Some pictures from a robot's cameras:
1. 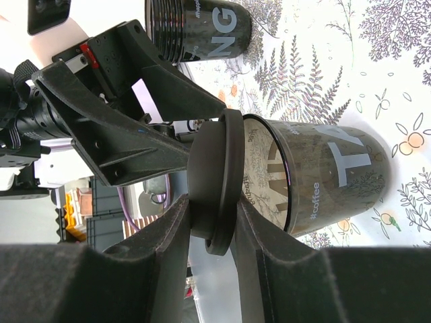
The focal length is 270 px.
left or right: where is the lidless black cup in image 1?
Right.

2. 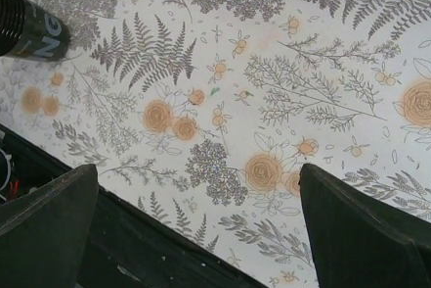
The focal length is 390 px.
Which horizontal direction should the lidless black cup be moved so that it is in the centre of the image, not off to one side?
Right.

